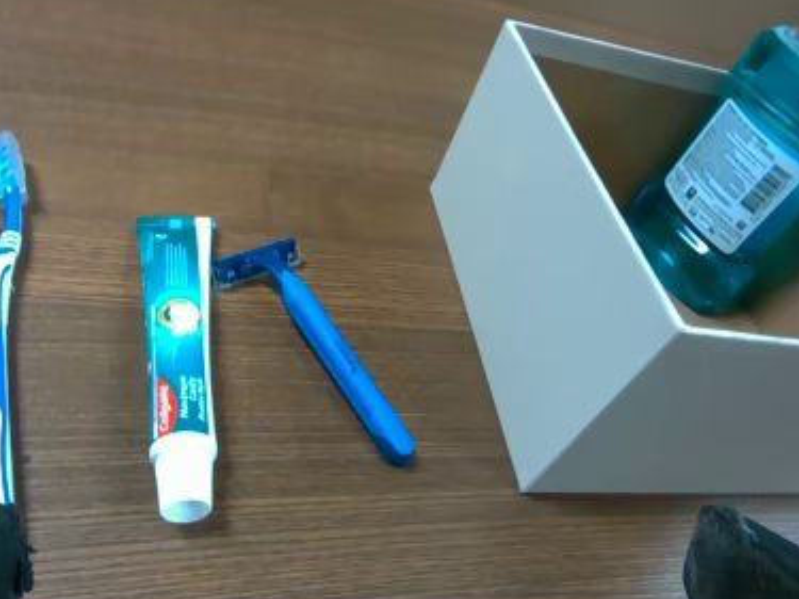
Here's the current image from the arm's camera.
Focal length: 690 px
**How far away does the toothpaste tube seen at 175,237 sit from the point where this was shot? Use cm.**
28.9 centimetres

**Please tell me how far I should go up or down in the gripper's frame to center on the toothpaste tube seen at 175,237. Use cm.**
down 3.4 centimetres

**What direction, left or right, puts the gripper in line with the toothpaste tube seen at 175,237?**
left

